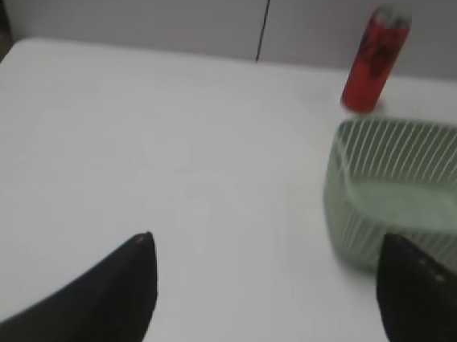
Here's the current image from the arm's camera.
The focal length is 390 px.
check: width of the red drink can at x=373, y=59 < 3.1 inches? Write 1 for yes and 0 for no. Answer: 1
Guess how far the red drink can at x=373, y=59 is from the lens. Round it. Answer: Its depth is about 24 inches.
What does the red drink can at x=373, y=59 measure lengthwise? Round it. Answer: 6 inches or so.
